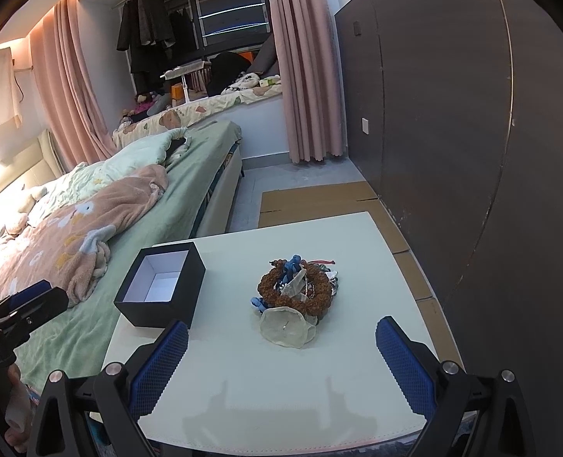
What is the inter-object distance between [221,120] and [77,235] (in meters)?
1.508

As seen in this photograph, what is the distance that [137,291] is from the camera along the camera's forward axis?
12.57 inches

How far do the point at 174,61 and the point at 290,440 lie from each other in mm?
3084

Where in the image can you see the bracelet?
(295, 291)

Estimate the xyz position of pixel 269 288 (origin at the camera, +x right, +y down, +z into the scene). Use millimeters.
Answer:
(-14, 71, 279)

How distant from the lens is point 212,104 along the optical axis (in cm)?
159.4

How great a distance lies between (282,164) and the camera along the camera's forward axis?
1895mm

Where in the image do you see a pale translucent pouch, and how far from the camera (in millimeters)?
(287, 328), 255 millimeters

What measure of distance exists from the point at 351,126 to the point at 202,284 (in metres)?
1.604

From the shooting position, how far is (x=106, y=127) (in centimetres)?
156.5

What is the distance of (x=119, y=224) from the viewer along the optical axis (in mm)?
519

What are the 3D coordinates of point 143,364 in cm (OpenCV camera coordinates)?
(-5.0, 4.8, 6.5)

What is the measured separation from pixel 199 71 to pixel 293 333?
2614mm

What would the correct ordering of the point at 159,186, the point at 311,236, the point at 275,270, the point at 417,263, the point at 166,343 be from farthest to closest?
the point at 417,263, the point at 159,186, the point at 311,236, the point at 275,270, the point at 166,343

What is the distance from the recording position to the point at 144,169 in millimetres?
723

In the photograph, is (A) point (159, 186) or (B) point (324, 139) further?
(B) point (324, 139)

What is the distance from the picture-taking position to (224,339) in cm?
26.9

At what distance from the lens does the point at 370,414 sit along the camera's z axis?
0.167m

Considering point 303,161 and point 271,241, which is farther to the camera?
point 303,161
